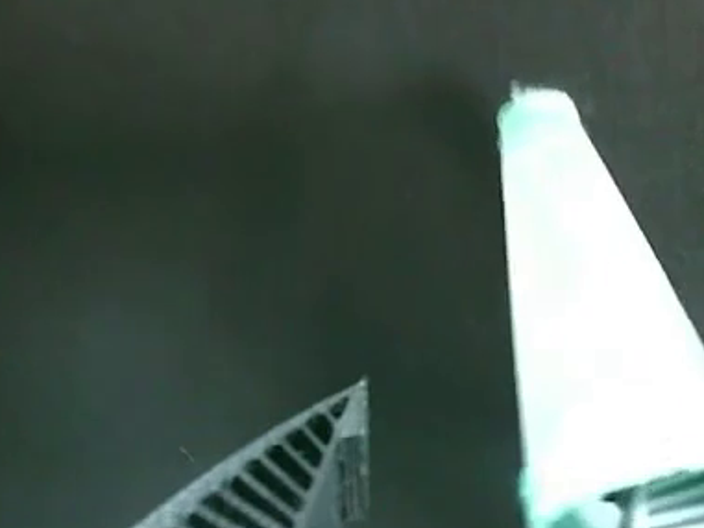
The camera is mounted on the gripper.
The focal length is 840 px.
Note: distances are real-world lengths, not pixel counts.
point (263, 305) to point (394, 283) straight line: 48 millimeters
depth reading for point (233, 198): 314 millimeters
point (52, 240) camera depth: 319 millimeters
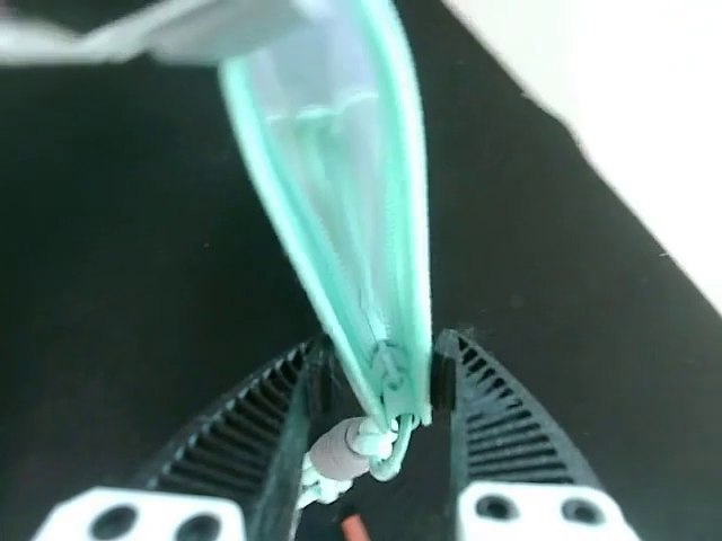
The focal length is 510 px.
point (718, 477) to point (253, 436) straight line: 392 millimeters
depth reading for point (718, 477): 353 millimeters
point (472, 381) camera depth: 109 millimeters
